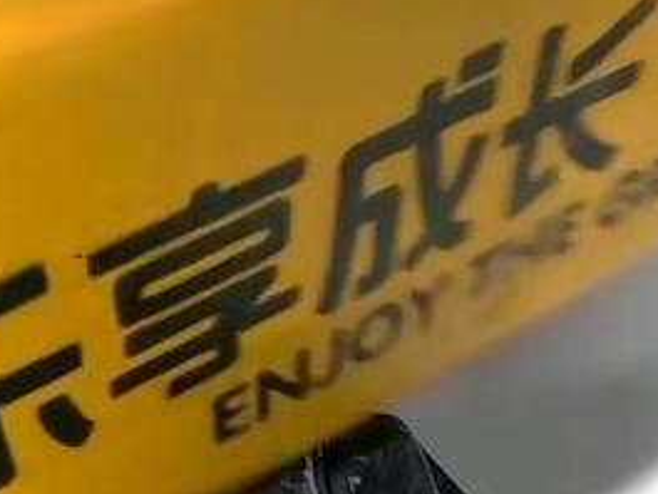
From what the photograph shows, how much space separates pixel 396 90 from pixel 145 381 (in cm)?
2.5

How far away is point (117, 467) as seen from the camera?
0.212ft

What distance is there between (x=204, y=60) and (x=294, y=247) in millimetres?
13

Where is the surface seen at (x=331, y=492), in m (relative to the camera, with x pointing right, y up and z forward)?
(0.000, -0.019, 0.074)

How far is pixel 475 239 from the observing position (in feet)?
0.24

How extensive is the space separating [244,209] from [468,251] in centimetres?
1.9

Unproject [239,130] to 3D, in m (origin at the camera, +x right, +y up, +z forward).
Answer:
(-0.006, 0.007, 0.064)

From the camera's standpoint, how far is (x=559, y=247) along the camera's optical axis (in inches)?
3.20

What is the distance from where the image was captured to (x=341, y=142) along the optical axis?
66 mm

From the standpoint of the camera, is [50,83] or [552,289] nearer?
[50,83]

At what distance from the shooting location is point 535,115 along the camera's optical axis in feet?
0.23

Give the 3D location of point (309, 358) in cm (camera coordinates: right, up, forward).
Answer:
(-0.1, -0.8, 7.0)

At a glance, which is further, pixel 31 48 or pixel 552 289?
pixel 552 289

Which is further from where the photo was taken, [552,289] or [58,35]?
[552,289]

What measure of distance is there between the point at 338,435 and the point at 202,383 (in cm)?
1.7

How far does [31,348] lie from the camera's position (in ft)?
0.20

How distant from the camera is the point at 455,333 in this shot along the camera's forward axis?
0.08m

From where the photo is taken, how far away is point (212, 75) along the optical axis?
62mm

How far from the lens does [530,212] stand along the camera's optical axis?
0.250 ft
